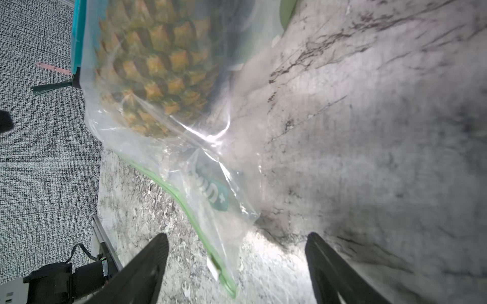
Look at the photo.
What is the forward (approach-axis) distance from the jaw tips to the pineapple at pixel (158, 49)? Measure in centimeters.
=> That'd be 7.8 cm.
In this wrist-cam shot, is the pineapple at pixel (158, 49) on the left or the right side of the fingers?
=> Left.
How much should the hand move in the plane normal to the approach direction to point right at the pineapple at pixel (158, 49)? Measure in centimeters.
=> It's 5.9 cm left and 9.2 cm up.
